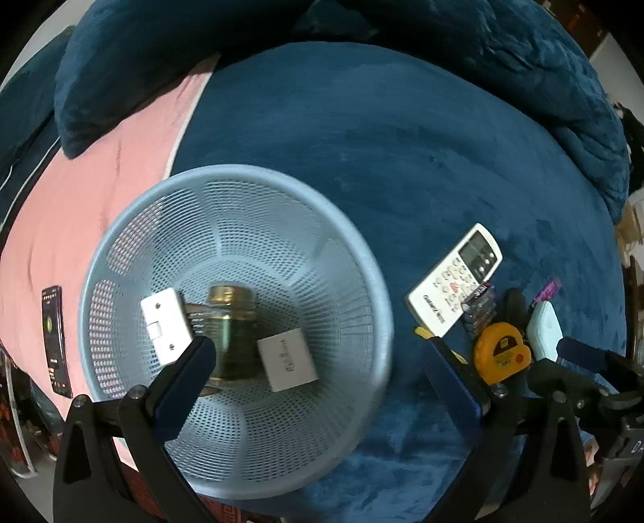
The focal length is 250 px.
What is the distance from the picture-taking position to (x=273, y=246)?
23.1 cm

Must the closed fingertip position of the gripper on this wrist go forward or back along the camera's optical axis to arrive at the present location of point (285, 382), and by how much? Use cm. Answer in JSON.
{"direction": "forward", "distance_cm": 4.8}

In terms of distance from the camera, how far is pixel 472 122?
31.2cm

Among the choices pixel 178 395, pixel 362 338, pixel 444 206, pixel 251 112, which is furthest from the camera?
pixel 251 112

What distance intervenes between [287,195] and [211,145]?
0.597 feet

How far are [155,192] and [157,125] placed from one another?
22.2 centimetres

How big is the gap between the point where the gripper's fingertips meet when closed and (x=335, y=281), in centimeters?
6.9

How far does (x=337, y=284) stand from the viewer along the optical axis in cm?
19.3

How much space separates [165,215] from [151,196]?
25mm

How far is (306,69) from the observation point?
0.326m

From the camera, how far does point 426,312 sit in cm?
21.3

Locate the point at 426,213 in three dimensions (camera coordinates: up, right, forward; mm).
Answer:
(62, 117, 255)

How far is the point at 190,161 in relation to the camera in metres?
0.261

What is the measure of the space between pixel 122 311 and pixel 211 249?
113 mm

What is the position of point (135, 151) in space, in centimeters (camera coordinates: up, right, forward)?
(17.2, -27.3, 25.8)

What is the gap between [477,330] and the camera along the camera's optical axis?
216 millimetres

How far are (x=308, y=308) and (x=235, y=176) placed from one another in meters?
0.129

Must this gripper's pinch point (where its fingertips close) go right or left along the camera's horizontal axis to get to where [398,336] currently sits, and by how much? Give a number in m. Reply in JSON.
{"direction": "right", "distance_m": 0.072}

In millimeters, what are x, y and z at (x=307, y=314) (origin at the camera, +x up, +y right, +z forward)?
(-41, -13, 219)

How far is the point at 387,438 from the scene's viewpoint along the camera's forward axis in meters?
0.189

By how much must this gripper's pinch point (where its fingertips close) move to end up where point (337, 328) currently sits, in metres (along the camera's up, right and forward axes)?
(-0.014, 0.013, 0.068)

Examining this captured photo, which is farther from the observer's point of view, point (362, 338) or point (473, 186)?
point (473, 186)

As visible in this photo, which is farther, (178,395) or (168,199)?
(168,199)

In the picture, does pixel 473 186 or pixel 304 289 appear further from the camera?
pixel 473 186

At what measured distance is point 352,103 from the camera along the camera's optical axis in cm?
30.0

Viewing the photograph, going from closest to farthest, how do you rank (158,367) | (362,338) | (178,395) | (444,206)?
(178,395) < (362,338) < (158,367) < (444,206)

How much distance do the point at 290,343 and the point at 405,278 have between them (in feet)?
0.413
